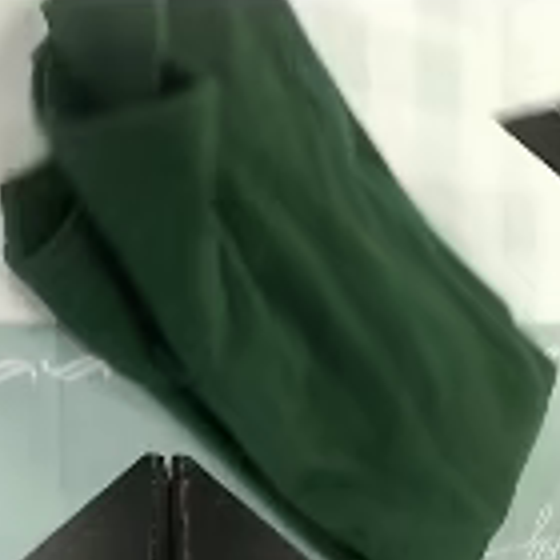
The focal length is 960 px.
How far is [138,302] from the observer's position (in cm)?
39.6

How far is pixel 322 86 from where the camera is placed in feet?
1.589

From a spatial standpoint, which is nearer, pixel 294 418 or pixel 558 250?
pixel 294 418

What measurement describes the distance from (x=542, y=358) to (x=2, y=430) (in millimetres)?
361

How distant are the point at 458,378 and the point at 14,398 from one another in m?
0.254

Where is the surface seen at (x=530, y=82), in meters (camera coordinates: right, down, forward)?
(0.152, -0.121, 0.617)

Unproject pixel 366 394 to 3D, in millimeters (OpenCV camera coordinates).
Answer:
(42, 56, 473)

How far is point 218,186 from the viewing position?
0.423 metres

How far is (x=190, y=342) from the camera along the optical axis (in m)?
0.402

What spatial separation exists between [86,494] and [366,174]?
22.3 cm

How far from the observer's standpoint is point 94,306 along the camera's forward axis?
0.385 m

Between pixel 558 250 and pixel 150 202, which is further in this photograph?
pixel 558 250

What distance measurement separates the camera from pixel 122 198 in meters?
0.385

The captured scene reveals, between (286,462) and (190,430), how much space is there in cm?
5.1

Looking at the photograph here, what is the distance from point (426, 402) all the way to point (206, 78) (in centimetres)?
19.9

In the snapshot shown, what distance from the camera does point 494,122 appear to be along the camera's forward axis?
589 mm

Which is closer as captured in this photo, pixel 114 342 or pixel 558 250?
pixel 114 342

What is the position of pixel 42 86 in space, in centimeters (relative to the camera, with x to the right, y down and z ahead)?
(-9.5, -7.8, 38.3)

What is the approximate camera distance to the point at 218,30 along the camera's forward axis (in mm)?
442

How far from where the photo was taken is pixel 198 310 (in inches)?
15.81

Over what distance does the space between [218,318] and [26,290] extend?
83 mm
